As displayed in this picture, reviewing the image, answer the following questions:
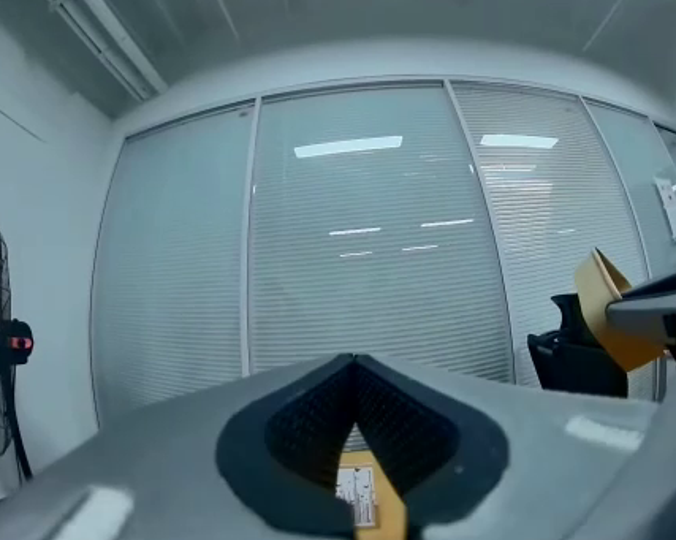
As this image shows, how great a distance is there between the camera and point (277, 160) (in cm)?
101.7

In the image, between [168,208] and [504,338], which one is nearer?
[504,338]

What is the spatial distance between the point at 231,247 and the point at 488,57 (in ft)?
6.11

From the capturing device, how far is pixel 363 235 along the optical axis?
36.57 inches

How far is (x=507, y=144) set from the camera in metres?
0.91

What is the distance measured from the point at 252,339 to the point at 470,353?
0.84 metres

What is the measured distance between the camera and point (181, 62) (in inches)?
47.95

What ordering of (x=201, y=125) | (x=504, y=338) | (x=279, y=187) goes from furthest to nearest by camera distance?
1. (x=201, y=125)
2. (x=279, y=187)
3. (x=504, y=338)

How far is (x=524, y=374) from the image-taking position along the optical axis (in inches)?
30.78

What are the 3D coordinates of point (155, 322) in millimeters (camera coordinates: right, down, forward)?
(-840, 261, 966)

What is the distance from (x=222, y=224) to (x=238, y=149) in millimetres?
396

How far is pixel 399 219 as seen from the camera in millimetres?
922

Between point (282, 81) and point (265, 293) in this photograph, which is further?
point (282, 81)

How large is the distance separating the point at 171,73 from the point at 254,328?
74.89 inches

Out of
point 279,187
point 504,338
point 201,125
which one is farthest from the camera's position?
point 201,125

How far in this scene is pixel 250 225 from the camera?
3.222ft

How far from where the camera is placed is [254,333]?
923 mm

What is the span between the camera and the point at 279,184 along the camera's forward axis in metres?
1.00

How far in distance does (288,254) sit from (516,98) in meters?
1.51

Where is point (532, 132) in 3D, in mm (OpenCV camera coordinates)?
(1034, -704, 905)

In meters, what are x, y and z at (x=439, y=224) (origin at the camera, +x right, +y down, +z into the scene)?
(0.411, -0.181, 0.902)

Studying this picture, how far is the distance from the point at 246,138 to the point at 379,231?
32.51 inches

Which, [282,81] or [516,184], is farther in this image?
[282,81]
